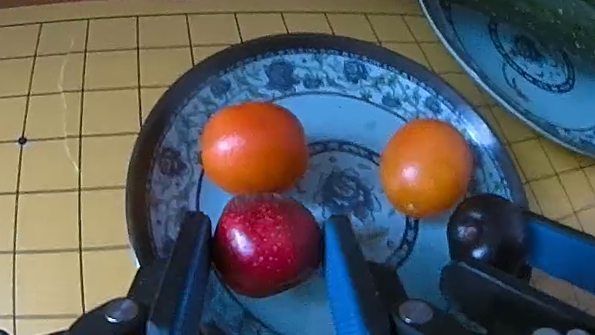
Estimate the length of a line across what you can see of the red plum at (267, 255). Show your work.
True size ≈ 2.7 cm
Opposite edges: (267, 194), (267, 296)
Apparent size = 296 - 194 = 102 px
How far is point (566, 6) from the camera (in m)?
0.20
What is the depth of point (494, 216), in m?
0.13
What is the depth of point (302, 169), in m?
0.14
